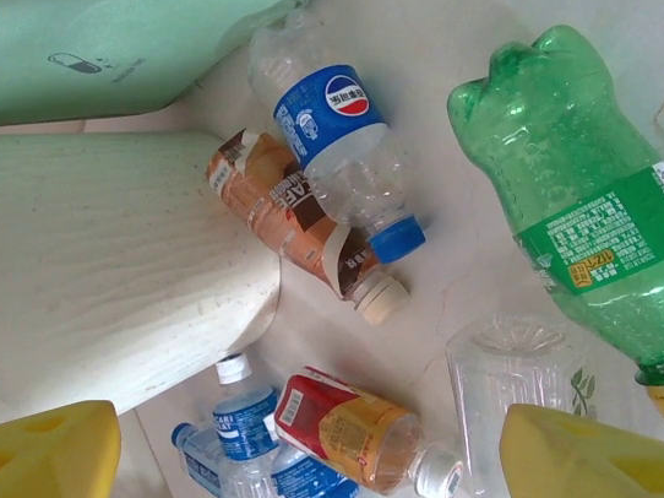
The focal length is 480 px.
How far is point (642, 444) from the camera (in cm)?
7.3
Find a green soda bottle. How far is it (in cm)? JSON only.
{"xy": [576, 191], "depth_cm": 17.6}
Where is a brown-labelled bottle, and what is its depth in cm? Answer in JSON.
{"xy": [294, 234], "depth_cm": 31.7}
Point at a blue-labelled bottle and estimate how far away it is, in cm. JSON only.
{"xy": [337, 142], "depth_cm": 26.6}
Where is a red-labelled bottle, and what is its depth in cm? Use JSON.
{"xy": [343, 431], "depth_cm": 32.1}
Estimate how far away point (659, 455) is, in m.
0.071
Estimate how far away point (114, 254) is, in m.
0.314
